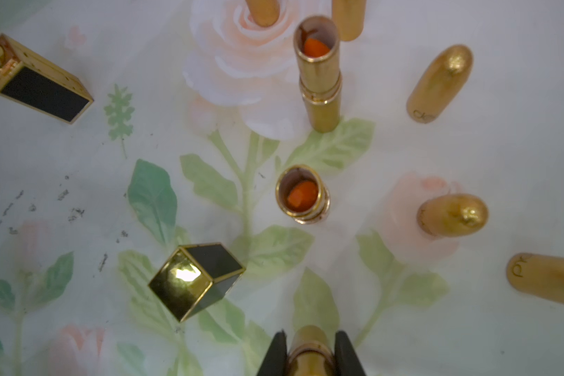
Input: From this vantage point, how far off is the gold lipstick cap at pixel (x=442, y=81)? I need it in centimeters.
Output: Looks like 10.4 centimeters.
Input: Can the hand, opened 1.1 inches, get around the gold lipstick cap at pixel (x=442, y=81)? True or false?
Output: true
